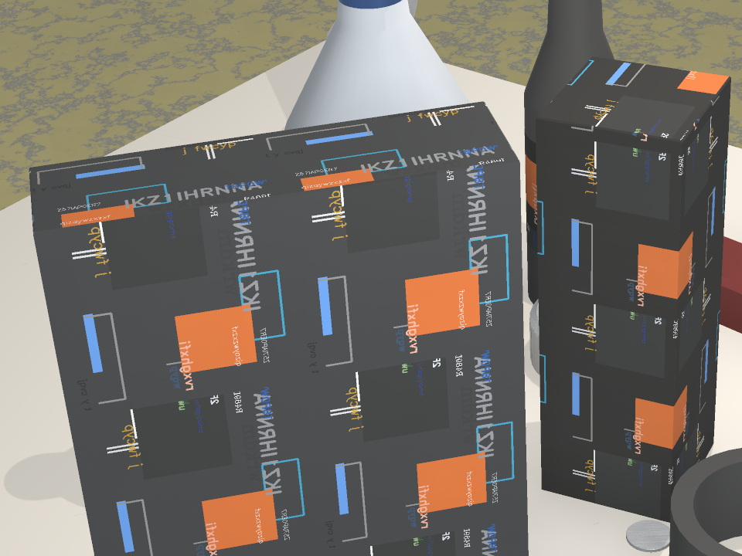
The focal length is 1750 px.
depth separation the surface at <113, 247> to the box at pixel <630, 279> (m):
0.17
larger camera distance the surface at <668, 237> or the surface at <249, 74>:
surface at <249, 74>
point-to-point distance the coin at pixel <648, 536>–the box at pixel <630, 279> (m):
0.14
